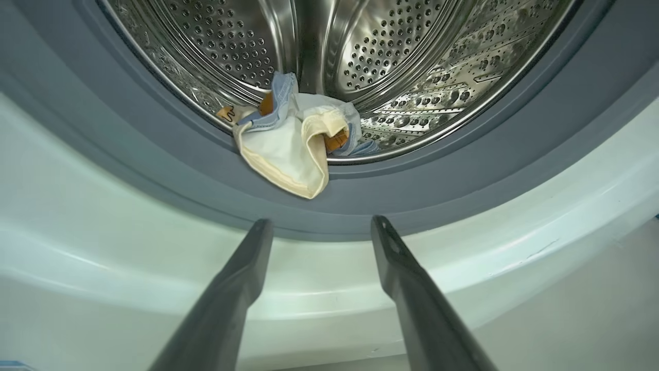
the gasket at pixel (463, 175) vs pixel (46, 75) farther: gasket at pixel (463, 175)
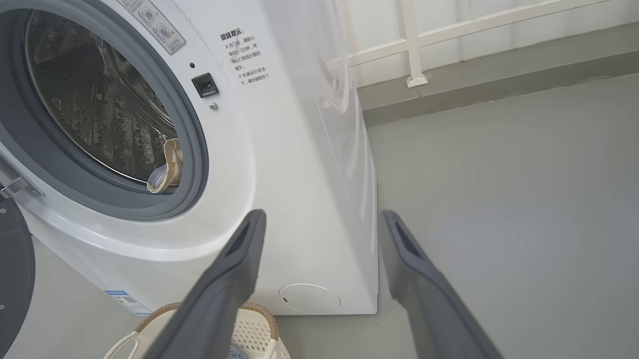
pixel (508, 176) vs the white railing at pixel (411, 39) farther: white railing at pixel (411, 39)
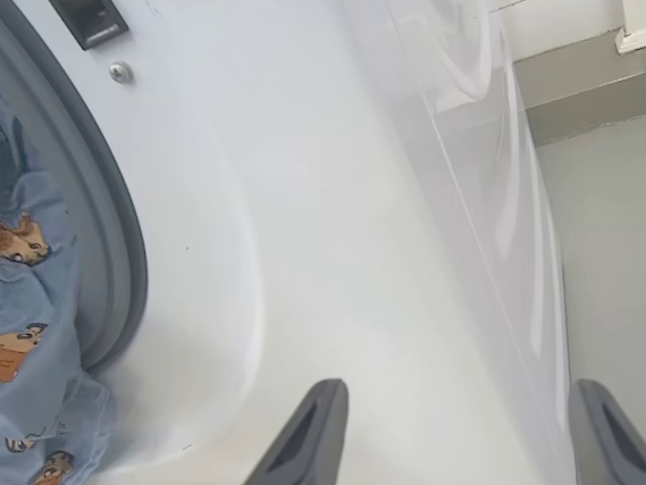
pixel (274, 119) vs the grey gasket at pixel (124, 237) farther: grey gasket at pixel (124, 237)
